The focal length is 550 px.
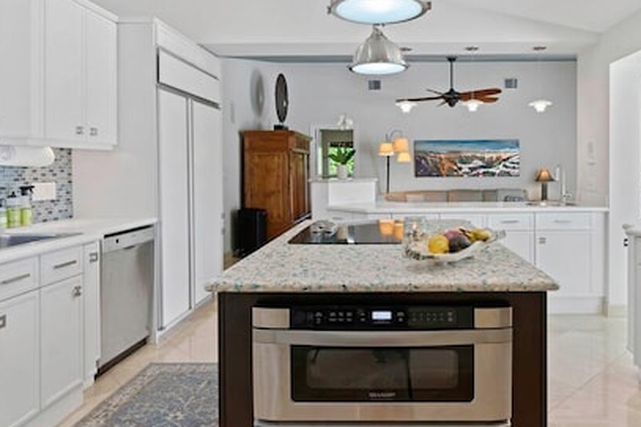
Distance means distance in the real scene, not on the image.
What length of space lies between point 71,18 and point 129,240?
4.62 ft

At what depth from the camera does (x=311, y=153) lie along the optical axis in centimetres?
911

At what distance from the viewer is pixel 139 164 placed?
13.3 ft

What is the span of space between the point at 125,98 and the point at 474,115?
5.93 metres

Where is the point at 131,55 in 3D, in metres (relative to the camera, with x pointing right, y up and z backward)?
(-1.32, 1.12, -4.00)

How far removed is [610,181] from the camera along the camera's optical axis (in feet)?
14.5

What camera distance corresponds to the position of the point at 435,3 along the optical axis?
453 cm

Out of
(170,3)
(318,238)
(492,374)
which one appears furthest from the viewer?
(170,3)

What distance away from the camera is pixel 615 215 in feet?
14.5

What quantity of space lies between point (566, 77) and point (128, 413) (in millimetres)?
7735

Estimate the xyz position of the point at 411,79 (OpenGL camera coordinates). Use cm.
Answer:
(148, 215, -859)

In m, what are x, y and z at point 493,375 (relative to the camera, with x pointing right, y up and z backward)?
(0.49, -0.46, -1.54)

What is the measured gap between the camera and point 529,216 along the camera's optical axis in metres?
4.51

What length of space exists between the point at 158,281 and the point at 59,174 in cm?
100

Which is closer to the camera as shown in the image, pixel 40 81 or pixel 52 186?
pixel 40 81

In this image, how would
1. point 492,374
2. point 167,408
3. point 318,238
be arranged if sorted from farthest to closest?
point 167,408 → point 318,238 → point 492,374

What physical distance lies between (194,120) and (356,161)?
4.50 meters

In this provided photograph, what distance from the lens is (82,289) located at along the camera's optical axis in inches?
124

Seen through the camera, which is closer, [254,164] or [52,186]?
[52,186]

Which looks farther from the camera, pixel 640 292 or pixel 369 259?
pixel 640 292

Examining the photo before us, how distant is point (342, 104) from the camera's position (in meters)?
8.82

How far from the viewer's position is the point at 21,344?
2.63m

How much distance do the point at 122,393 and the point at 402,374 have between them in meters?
2.20
